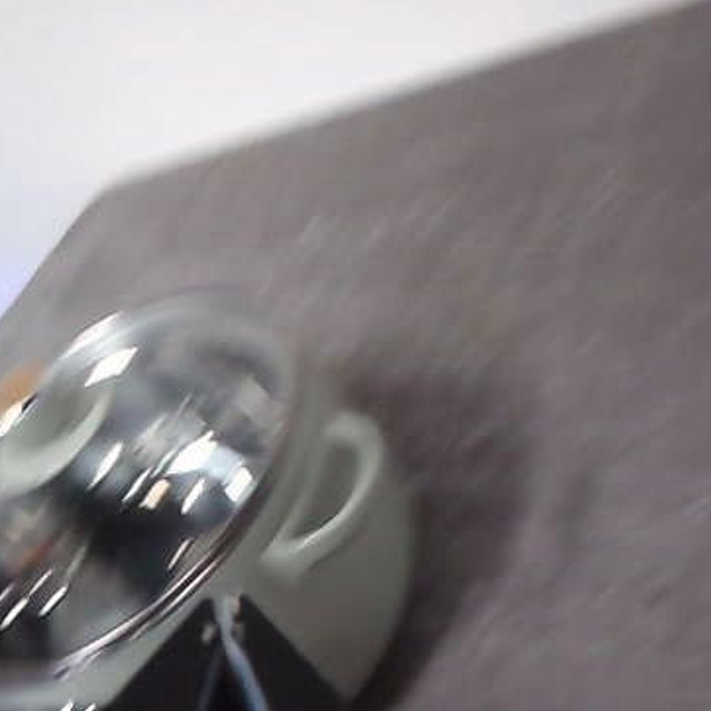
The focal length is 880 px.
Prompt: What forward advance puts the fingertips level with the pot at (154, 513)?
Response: 34.2 centimetres

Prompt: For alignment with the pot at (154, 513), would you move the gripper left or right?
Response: left

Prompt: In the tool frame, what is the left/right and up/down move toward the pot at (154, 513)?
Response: left by 4.0 centimetres, down by 14.5 centimetres

